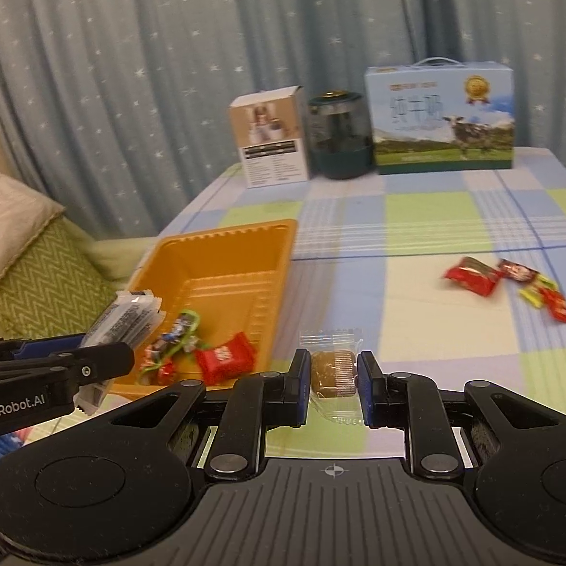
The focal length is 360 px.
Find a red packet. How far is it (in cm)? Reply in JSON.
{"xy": [472, 273], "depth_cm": 39.3}
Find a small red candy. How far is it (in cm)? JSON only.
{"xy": [228, 360], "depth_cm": 35.1}
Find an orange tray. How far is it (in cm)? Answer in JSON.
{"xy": [228, 276], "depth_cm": 50.6}
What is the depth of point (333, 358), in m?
0.14
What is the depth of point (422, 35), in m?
0.64
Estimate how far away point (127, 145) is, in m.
1.01
